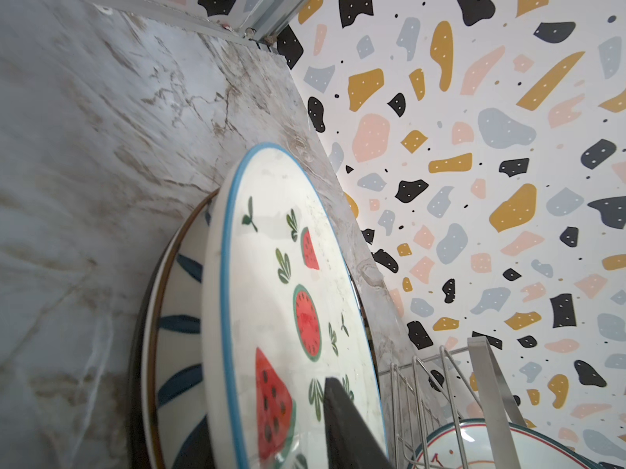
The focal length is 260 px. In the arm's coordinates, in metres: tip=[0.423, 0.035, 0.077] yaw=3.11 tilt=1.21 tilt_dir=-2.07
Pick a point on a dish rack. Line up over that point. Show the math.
Dish rack: pixel (495, 399)
Where the gripper would land: (260, 400)
Gap right in the image ~ 0.199 m
Gap up in the image ~ 0.002 m
Image right, in the arm's axes = (cos(yaw), sin(yaw)) = (cos(3.11), sin(3.11)) = (-1.000, 0.032)
Image up, in the arm's axes = (-sin(yaw), cos(yaw)) = (-0.032, -1.000)
Move = gap right * image right + gap up * image up = 0.199 * (-1.000, 0.032) + 0.002 * (-0.032, -1.000) = (-0.199, 0.004) m
New position = tip + move = (0.423, 0.035) + (-0.199, 0.004) = (0.224, 0.039) m
Length of the move = sqrt((-0.199)**2 + 0.004**2) = 0.199 m
Lined up before the move (within 0.02 m)? 0.199 >= 0.02, so no
